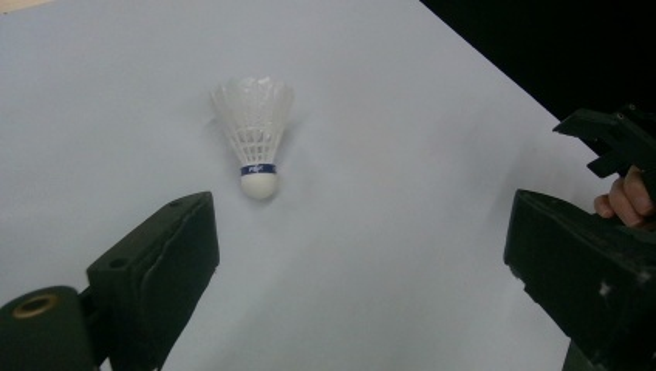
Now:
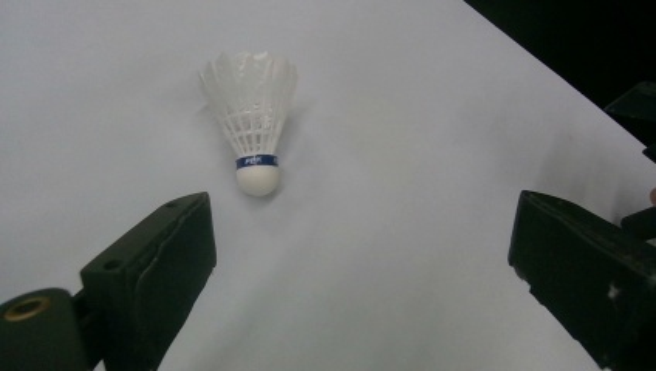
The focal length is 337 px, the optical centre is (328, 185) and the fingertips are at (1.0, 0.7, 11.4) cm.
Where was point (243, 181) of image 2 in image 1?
[246, 186]
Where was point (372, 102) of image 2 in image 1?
[359, 116]
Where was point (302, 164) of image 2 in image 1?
[297, 170]
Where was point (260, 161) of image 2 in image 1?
[261, 169]
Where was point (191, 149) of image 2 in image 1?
[200, 157]
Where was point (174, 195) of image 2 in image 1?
[180, 195]
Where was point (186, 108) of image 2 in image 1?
[196, 121]
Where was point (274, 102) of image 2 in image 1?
[274, 120]
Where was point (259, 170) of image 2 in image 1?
[260, 177]
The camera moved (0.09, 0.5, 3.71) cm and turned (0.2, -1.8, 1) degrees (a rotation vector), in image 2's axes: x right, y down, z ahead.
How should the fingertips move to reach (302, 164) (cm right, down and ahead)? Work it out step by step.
Match in image 1: (297, 170)
Lens distortion: small
With the camera's turn undone = (297, 170) rotated by (-0.2, 1.8, -1) degrees = (307, 172)
Disparity in y = 172 − 164 = 8 px, too small to triangulate
Depth by eye ≈ 23.6 cm
Right of the camera = (x − centre x) × depth / focal length = (302 − 328) × 23.6 / 337 = -1.8 cm
Down from the camera = (y − centre y) × depth / focal length = (164 − 185) × 23.6 / 337 = -1.5 cm
From the fingertips = (right, down, depth) − fingertips = (-1.8, -1.5, 23.6) − (1.0, 0.7, 11.4) = (-2.8, -2.2, 12.2) cm
Between the fingers? no
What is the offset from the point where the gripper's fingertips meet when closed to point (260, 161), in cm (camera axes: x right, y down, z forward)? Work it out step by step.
Match in image 1: (261, 169)
Lens distortion: small, but there's too little parallax to triangulate reliably
Depth by eye ≈ 19.8 cm
Right of the camera = (x − centre x) × depth / focal length = (260 − 328) × 19.8 / 337 = -4.0 cm
Down from the camera = (y − centre y) × depth / focal length = (161 − 185) × 19.8 / 337 = -1.4 cm
From the fingertips = (right, down, depth) − fingertips = (-4.0, -1.4, 19.8) − (1.0, 0.7, 11.4) = (-5.0, -2.1, 8.4) cm
Between the fingers? no
